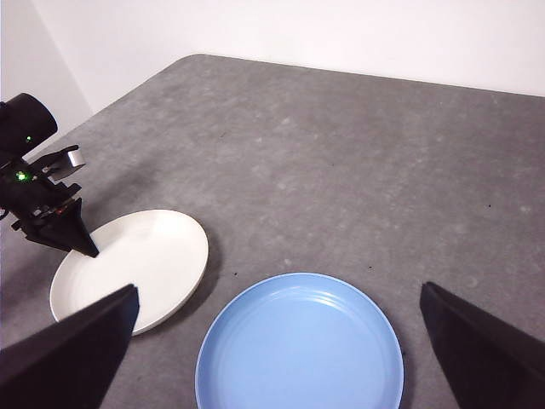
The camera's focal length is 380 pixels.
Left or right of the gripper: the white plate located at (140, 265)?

Left

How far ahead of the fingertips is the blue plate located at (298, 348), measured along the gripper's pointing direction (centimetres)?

21.2 cm

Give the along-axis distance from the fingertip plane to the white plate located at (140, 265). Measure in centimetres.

33.7 cm

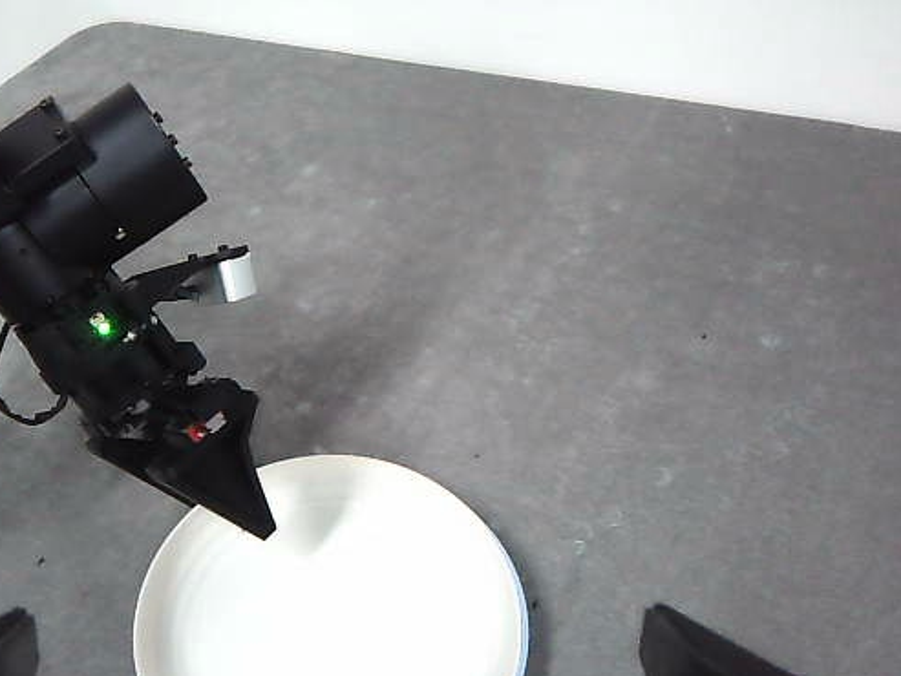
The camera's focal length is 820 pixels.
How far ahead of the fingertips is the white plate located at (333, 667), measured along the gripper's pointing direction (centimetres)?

26.1 cm

